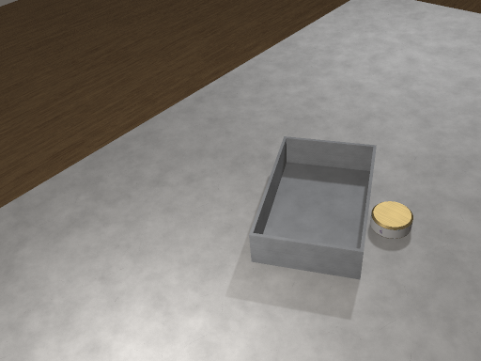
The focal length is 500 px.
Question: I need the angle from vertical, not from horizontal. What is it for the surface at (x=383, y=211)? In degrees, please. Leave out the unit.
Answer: 90

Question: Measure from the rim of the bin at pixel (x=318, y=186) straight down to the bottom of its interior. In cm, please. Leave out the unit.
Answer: 7

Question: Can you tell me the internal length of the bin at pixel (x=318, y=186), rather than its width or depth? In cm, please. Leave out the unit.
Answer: 32

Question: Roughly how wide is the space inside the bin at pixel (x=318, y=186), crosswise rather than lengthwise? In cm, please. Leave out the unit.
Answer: 20

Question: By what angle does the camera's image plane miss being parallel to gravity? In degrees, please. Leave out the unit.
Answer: 40

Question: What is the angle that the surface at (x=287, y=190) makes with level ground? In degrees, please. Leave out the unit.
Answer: 0

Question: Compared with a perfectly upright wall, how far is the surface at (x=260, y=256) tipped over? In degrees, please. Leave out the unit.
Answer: 0

